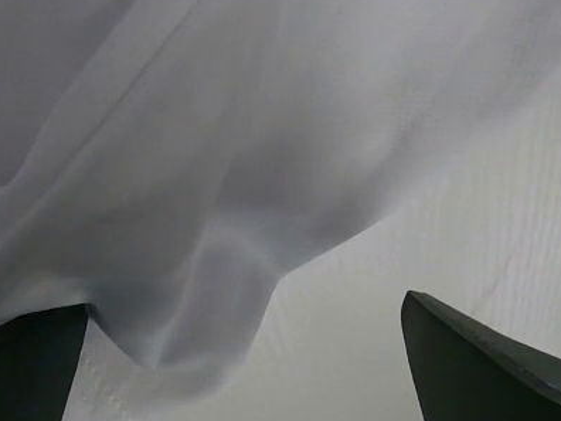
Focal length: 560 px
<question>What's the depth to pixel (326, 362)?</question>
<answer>20.9 centimeters</answer>
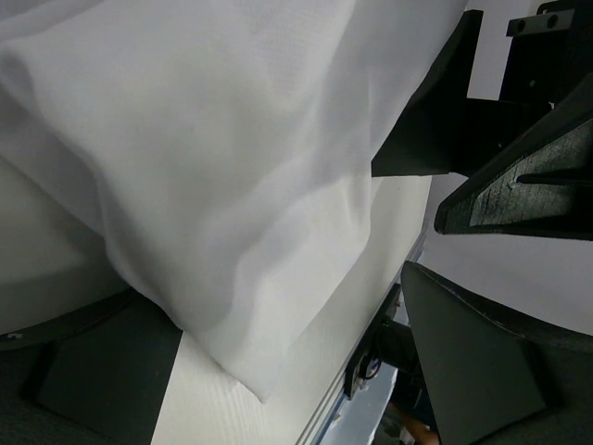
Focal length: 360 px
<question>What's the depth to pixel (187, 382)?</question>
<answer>17.4 centimeters</answer>
